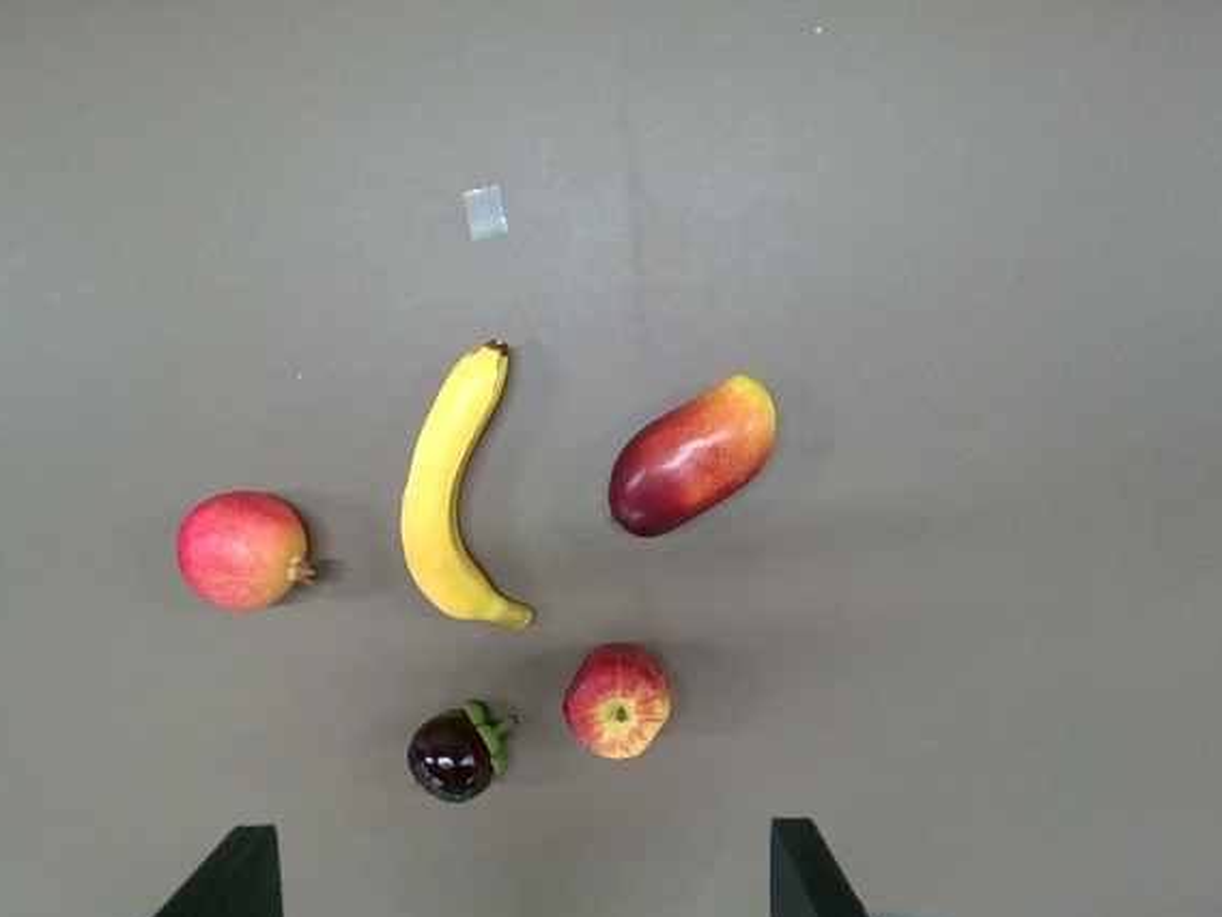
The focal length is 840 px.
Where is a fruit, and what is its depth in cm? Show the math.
Pixel: (702, 450)
Edges: (611, 507), (773, 409)
Size in pixels = sqrt((773 - 611)^2 + (507 - 409)^2) = 189 px
Physical size: about 11.7 cm
Depth = focal length * physical size / size in pixels = 840 * 11.7 / 189 = 52.0 cm
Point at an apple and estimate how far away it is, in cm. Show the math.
Pixel: (616, 704)
Edges: (588, 745), (649, 654)
Size in pixels = sqrt((649 - 588)^2 + (745 - 654)^2) = 110 px
Physical size: about 7.1 cm
Depth = focal length * physical size / size in pixels = 840 * 7.1 / 110 = 54.2 cm
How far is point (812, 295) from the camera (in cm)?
53.4
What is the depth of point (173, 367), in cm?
56.5
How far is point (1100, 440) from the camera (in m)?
0.54
